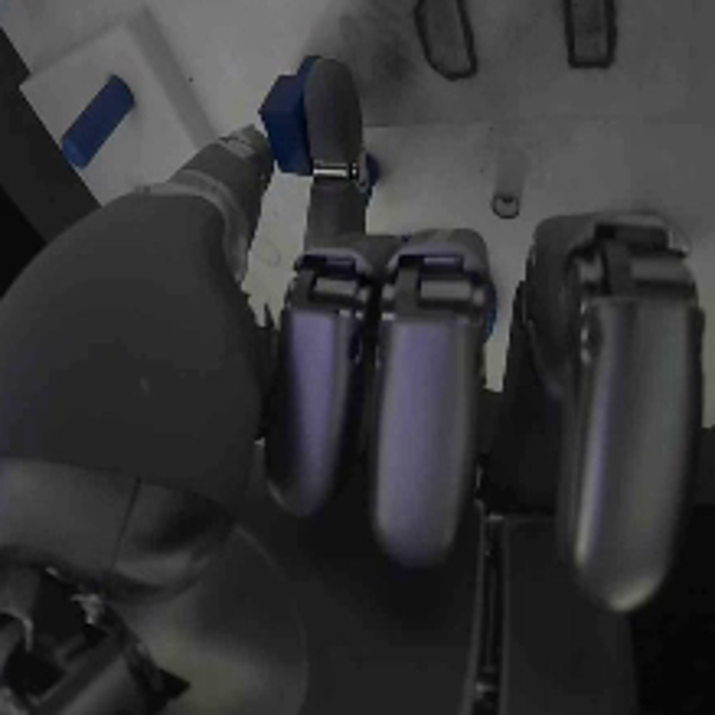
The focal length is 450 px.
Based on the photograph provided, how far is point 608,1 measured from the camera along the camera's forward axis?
0.08 m

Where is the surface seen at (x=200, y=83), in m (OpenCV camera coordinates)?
(-0.064, -0.091, 0.160)

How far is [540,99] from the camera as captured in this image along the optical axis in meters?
0.11

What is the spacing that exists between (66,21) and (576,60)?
0.22 metres

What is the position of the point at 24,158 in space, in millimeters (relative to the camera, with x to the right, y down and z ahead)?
(-330, -143, 334)

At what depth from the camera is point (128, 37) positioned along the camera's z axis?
13.7 cm

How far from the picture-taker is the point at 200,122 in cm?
17.2

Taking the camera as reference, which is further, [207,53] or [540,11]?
[207,53]

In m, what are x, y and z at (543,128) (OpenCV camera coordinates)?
(0.059, -0.051, 0.122)

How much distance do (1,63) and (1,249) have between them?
131.5 centimetres

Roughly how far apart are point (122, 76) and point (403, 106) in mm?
127

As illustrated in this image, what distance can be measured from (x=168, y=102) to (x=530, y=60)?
5.59 inches

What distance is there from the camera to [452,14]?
0.317 feet

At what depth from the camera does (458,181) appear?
15.2 cm

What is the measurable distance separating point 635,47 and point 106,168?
0.26 meters

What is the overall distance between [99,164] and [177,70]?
0.344 ft

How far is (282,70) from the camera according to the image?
14.0cm

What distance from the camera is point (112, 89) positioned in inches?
6.12

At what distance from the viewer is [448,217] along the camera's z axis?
0.547 feet
